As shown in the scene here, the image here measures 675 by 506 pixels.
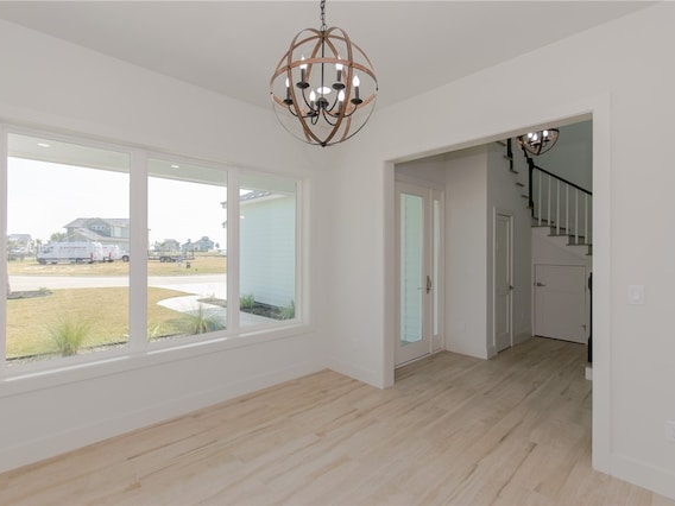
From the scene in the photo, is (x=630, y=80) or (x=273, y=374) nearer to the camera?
(x=630, y=80)

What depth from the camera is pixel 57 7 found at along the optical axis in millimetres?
2330

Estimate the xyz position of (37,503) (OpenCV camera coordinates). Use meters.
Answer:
(-1.83, 1.53, 2.12)

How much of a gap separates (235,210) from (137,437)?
2276mm

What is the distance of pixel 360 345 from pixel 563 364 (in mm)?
2820

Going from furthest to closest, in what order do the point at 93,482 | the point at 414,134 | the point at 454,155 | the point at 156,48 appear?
the point at 454,155 > the point at 414,134 > the point at 156,48 > the point at 93,482

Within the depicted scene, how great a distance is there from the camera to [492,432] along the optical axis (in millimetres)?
2991

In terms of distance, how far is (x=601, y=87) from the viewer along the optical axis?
252 centimetres

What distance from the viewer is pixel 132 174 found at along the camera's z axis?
3.14 m

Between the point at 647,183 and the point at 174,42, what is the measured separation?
11.6 ft

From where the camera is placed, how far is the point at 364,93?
3568 mm

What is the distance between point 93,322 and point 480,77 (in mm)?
3979

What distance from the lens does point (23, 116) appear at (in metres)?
2.50

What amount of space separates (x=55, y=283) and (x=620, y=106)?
4.41 meters

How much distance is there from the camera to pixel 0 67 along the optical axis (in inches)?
95.5

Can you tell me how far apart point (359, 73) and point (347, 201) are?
1559 mm

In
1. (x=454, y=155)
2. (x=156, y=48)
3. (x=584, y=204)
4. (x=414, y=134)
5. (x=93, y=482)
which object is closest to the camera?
(x=93, y=482)

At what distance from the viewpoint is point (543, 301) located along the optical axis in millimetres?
6207

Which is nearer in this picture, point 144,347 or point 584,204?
point 144,347

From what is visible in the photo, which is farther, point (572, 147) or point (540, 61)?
point (572, 147)

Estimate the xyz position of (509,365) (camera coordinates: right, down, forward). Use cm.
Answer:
(228, 149, 472)

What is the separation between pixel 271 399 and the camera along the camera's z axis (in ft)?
11.9

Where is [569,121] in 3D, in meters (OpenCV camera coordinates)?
(1.79, -1.01, 2.75)
